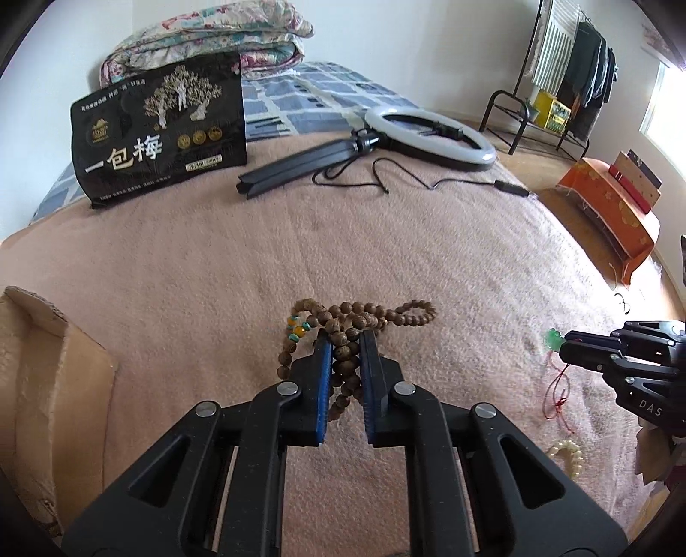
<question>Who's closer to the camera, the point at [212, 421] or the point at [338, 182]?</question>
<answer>The point at [212, 421].</answer>
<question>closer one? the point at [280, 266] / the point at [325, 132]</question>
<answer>Closer: the point at [280, 266]</answer>
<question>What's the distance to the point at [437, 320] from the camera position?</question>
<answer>195 millimeters or so.</answer>
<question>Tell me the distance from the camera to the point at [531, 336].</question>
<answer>192 millimeters, roughly.</answer>
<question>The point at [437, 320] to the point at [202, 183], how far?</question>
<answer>Best guess: 294 millimeters.</answer>
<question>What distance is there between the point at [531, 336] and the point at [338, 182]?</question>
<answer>It comes to 262 millimeters.</answer>
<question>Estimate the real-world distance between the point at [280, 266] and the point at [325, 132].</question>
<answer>They're about 298 millimeters apart.</answer>
